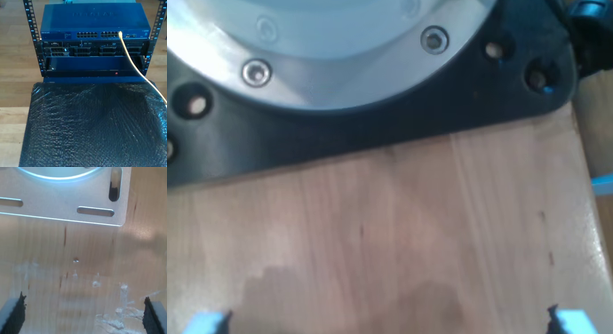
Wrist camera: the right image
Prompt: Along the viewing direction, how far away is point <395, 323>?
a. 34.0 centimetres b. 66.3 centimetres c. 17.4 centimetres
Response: c

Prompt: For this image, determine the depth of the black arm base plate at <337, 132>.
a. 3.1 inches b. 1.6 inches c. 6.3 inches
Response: c

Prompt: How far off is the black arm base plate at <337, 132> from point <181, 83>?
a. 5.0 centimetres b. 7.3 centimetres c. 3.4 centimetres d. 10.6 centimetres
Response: a

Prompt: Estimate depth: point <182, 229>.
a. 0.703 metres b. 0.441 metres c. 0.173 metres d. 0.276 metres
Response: c

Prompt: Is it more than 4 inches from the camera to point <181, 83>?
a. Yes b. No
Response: a

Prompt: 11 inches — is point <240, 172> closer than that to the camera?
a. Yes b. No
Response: a

